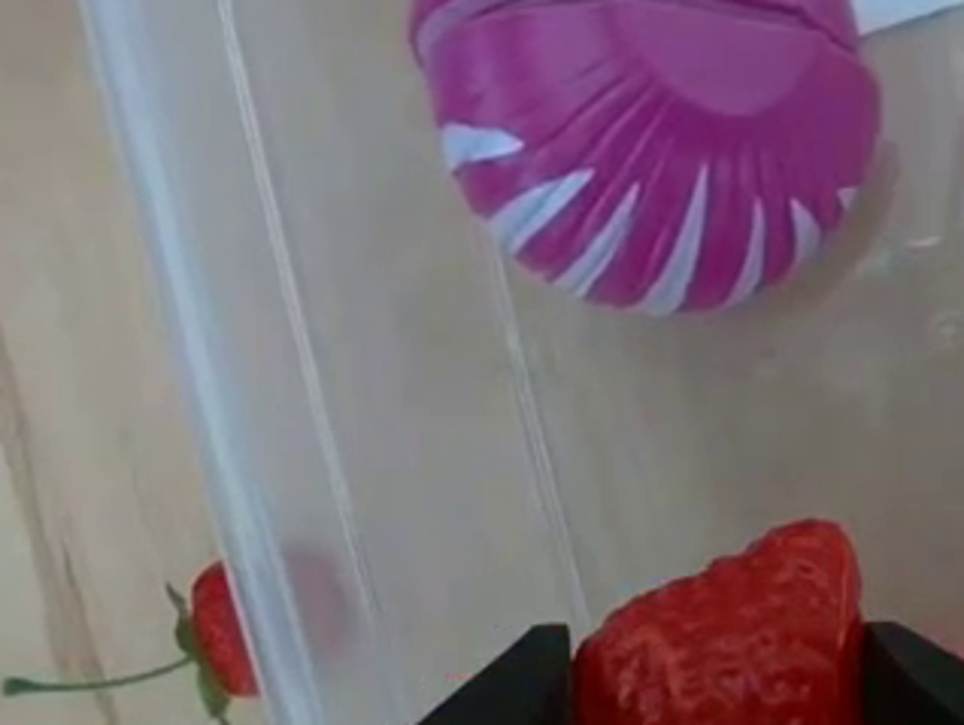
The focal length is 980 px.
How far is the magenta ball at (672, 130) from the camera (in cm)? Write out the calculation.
True size ~ 5.0 cm
Edge pixels: (441, 130), (877, 130)
Apparent size = 877 - 441 = 436 px
Distance from the camera = focal length * true size / apparent size = 980 * 5.0 / 436 = 11.2 cm
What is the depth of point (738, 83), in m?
0.104
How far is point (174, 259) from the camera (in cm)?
18.3
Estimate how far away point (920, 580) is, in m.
0.146
